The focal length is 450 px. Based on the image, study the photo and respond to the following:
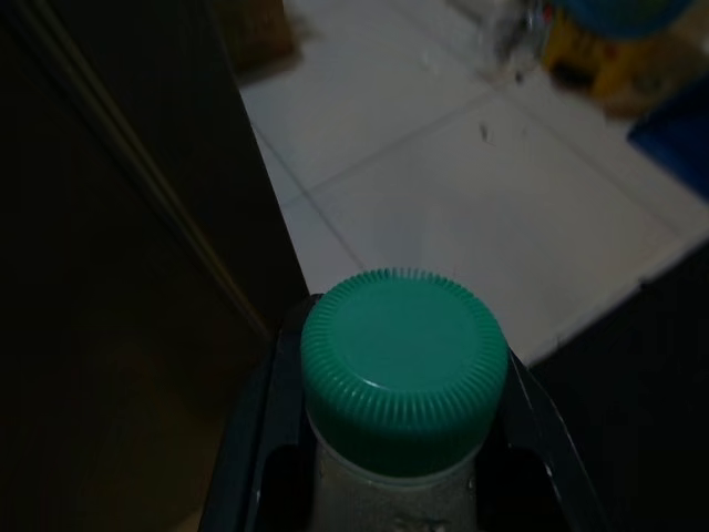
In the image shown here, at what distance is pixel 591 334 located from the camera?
0.847 meters

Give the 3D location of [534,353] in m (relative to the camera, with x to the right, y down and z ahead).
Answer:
(0.331, 0.163, 0.839)

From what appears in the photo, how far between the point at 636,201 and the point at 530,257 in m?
0.281

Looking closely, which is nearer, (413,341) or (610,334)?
(413,341)

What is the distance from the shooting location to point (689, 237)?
0.920m

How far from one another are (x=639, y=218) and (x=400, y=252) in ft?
1.680

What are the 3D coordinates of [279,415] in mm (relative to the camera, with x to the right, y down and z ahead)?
(-12, 23, 71)

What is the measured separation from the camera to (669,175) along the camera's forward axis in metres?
0.993

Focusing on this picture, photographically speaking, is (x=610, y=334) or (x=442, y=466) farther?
(x=610, y=334)

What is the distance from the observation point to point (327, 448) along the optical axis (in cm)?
6.9

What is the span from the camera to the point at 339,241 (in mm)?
970

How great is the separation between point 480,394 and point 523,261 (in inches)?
36.09

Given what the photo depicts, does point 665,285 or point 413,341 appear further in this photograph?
point 665,285

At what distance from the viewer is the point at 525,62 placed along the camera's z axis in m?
1.190

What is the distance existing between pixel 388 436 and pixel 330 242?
3.001ft

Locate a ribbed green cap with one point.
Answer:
(404, 371)

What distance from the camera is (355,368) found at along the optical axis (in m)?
0.063

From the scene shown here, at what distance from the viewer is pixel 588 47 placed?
104.2 centimetres
